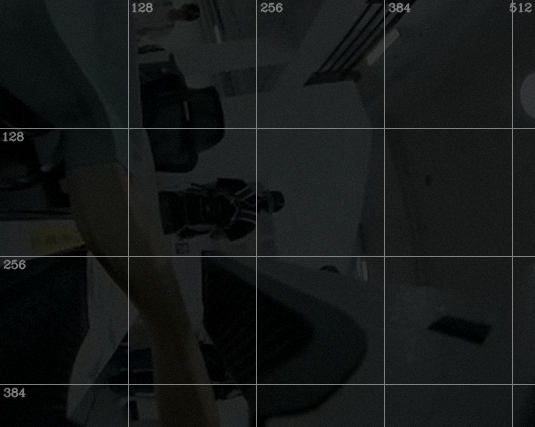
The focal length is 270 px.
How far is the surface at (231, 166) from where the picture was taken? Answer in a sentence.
From the viewpoint of this photo, the surface at (231, 166) is 319 cm away.

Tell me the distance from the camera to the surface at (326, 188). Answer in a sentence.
The camera is separated from the surface at (326, 188) by 361 cm.

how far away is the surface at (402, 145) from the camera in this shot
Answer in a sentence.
The camera sees the surface at (402, 145) at a depth of 590 cm.

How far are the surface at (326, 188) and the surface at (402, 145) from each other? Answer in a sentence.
The surface at (326, 188) and the surface at (402, 145) are 329 cm apart.

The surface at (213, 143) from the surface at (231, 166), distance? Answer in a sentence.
Between the surface at (213, 143) and the surface at (231, 166), the distance is 203 cm.

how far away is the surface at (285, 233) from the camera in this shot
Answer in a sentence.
The estimated depth of the surface at (285, 233) from the camera is 338 cm.

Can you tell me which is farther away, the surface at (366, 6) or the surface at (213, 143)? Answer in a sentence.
Comparing the surface at (366, 6) with the surface at (213, 143), the object at greater depth is the surface at (366, 6).

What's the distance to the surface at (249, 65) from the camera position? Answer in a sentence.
From the look of it, the surface at (249, 65) is 262 cm from the camera.

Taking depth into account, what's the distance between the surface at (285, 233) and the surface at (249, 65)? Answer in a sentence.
The surface at (285, 233) and the surface at (249, 65) sit about 192 cm from each other.

